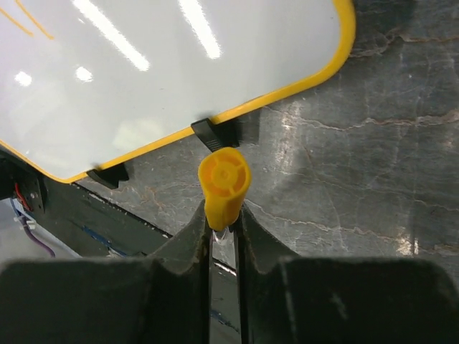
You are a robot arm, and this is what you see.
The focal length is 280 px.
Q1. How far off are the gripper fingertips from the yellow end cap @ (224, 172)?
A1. About 83 millimeters

